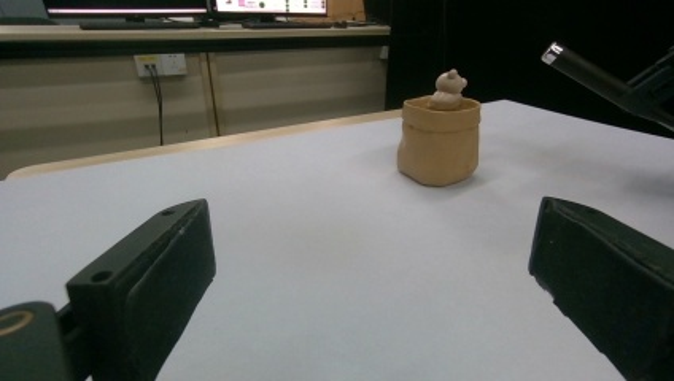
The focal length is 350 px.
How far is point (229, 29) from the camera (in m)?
1.347
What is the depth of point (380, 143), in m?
0.456
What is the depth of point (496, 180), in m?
0.366
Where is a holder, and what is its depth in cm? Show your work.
Location: (439, 142)
Edges: (403, 140), (477, 143)
Span in pixels = sqrt((477 - 403)^2 + (143 - 140)^2) = 74 px
Actual span: about 7.4 cm
Depth = focal length * actual span / span in pixels = 350 * 7.4 / 74 = 35.0 cm
